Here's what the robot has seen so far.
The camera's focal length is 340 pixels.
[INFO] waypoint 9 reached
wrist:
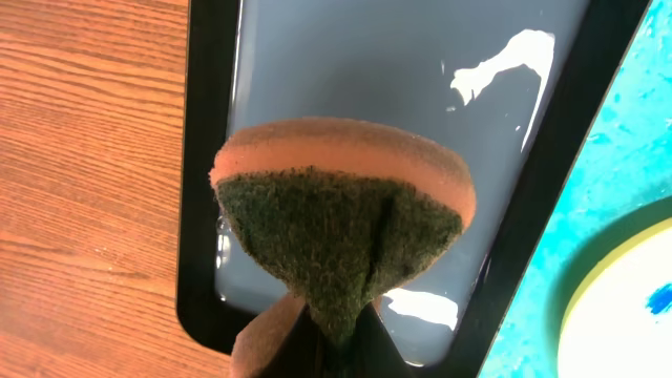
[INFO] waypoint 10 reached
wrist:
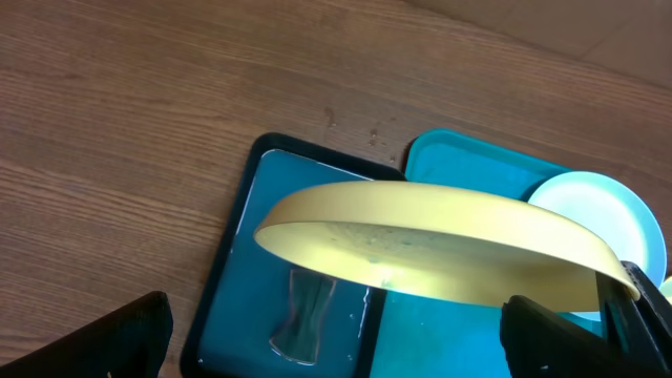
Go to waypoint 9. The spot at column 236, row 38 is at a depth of 7.6in.
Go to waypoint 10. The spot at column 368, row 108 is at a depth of 17.7in.
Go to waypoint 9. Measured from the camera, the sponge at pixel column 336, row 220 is 2.7in away.
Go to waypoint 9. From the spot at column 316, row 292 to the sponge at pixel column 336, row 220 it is 0.6in.
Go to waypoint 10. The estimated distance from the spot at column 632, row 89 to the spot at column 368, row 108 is 16.9in.
